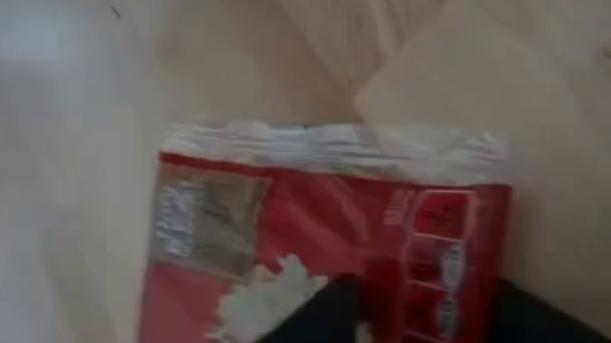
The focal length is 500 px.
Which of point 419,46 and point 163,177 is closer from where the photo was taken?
point 419,46

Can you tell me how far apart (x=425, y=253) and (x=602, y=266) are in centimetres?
3.4

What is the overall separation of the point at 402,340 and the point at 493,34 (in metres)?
0.07

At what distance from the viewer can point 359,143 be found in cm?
12.4

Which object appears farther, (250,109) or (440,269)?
(250,109)

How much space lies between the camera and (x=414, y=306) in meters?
0.09

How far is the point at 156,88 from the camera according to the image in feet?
0.58

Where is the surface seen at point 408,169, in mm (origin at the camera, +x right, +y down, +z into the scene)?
(24, 0, 113)

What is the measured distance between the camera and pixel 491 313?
3.41 inches

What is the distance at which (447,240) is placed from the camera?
89 mm

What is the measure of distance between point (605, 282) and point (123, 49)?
0.558 ft

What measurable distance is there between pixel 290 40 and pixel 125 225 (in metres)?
0.09

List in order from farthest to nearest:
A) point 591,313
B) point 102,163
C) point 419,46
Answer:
point 102,163 > point 419,46 > point 591,313

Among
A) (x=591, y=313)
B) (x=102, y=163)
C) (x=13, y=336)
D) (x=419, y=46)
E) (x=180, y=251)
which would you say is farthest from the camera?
(x=13, y=336)

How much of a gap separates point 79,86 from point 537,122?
171mm

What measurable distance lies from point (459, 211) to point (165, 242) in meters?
0.09

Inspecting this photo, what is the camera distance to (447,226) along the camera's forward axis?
0.294ft

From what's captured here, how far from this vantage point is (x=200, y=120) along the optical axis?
6.34 inches

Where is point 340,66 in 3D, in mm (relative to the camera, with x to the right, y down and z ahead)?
(10, -27, 131)

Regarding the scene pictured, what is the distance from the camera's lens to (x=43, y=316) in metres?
0.21

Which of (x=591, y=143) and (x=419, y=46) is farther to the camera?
(x=419, y=46)

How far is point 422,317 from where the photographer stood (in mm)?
89

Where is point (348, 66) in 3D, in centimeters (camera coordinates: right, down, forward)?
(1.1, -2.7, 12.9)
